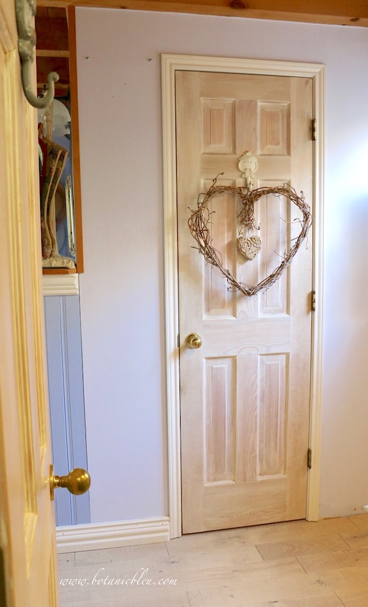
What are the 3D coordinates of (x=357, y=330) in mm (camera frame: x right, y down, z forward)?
(891, 137, 2355)

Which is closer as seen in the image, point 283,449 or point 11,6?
point 11,6

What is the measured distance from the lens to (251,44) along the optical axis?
2.09 metres

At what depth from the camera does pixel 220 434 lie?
227 cm

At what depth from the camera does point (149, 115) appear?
2.05m

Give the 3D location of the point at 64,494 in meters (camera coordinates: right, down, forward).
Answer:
(-0.56, 0.90, 2.16)

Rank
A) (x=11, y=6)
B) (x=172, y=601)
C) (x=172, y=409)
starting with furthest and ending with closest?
(x=172, y=409) > (x=172, y=601) > (x=11, y=6)

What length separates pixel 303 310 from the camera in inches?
90.0

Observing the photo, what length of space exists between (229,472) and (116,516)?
1.93ft

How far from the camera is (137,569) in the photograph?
6.71 ft

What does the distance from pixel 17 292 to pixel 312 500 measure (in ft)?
7.46

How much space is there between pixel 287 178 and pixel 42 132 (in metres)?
1.14

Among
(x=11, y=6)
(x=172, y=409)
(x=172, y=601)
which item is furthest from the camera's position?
(x=172, y=409)

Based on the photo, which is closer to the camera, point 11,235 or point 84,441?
point 11,235

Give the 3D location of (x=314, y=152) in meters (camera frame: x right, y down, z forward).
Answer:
(0.62, -0.72, 2.19)

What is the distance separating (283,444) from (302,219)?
1.14 metres

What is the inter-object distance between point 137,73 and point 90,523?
208 cm

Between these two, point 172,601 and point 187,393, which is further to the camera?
point 187,393

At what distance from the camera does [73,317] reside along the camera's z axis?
82.2 inches

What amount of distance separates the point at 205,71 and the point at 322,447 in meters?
1.92

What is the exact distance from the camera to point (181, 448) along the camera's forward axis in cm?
223

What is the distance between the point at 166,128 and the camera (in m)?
2.05

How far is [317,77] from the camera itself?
216 cm
